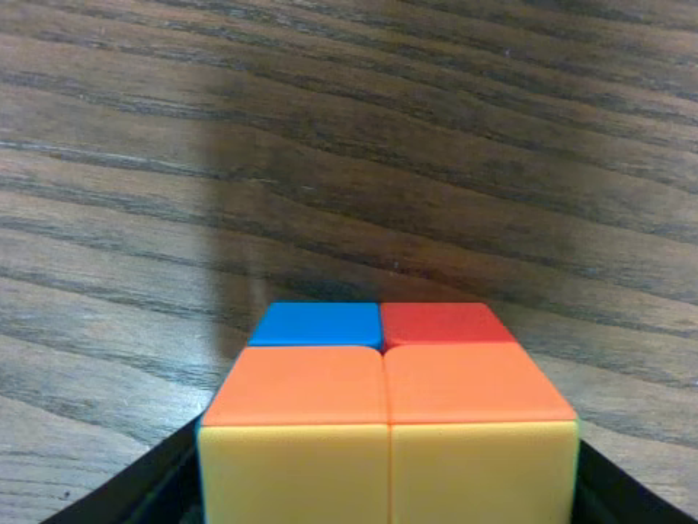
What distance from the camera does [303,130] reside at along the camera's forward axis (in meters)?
0.10

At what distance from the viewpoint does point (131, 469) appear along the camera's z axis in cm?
6.8

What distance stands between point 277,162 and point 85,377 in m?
0.07

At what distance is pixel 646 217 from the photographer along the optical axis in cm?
10.2

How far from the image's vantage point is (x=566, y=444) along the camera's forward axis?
64 mm

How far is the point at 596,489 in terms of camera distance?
0.06m

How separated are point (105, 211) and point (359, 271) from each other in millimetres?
57

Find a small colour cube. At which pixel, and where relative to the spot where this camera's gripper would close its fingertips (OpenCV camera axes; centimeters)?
[380,415], offset (0.2, -1.2, -2.9)

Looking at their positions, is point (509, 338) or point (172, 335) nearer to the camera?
point (509, 338)

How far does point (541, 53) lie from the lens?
96mm

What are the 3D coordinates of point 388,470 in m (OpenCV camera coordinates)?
(0.006, 0.029, 0.066)

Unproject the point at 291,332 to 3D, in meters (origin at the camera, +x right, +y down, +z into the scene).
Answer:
(-0.011, 0.014, 0.093)

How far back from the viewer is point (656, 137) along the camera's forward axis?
0.10 m

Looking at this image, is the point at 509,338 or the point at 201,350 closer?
the point at 509,338

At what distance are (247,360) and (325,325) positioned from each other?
19mm

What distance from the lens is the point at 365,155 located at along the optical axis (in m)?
0.10

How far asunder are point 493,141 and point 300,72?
0.04m
